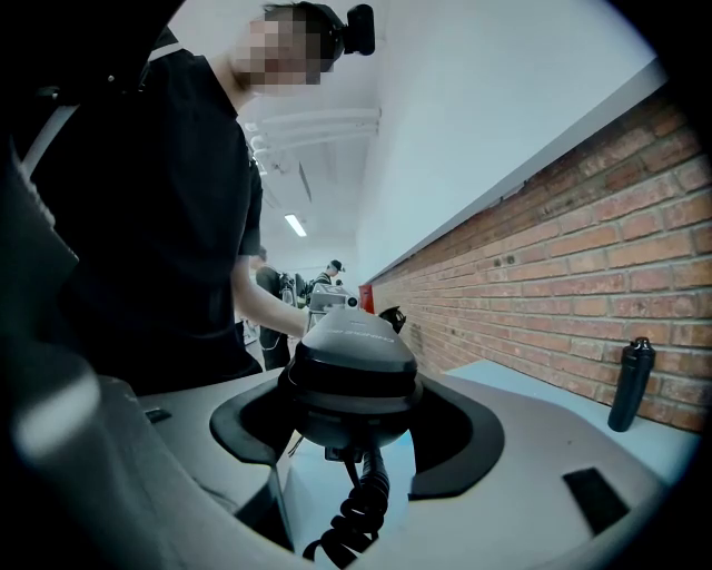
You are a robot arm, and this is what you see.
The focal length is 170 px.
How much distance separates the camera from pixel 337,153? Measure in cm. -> About 197.2 cm from the camera.
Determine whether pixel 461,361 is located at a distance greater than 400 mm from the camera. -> yes
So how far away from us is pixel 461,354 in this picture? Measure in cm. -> Roughly 86.1 cm from the viewpoint.
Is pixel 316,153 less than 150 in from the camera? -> yes
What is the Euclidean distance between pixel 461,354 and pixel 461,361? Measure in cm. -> Best guess: 4.5 cm.
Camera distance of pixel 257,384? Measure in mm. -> Close to 72 mm.
